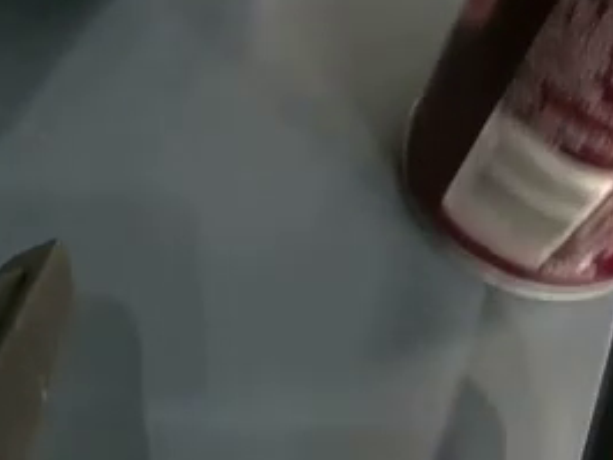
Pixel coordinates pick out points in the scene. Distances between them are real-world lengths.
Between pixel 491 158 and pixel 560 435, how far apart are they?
0.196ft

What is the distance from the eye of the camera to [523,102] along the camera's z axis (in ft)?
0.44

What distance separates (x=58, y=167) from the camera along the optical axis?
17.5 cm

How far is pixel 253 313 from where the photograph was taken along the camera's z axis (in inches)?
6.37

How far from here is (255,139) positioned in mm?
184

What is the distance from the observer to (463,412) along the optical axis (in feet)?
0.51

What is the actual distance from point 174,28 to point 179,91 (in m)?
0.02

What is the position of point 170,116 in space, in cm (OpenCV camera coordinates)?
(-3.3, -2.6, 18.5)

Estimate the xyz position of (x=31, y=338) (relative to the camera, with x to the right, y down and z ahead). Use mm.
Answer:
(-40, 16, 108)

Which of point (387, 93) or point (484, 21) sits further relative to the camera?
point (387, 93)

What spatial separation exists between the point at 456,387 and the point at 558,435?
0.02 meters

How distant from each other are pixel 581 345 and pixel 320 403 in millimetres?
60

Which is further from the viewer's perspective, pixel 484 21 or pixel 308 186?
pixel 308 186

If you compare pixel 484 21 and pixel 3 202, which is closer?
pixel 484 21

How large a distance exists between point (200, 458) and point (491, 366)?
6.4 centimetres

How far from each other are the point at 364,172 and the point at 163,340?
6.2 cm

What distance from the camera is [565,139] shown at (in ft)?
0.43

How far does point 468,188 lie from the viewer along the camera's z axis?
0.16 meters

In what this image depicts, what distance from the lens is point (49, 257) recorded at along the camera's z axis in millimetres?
118

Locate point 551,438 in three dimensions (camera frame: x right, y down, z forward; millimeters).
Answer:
(51, 43, 154)

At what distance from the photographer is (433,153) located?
16.4cm
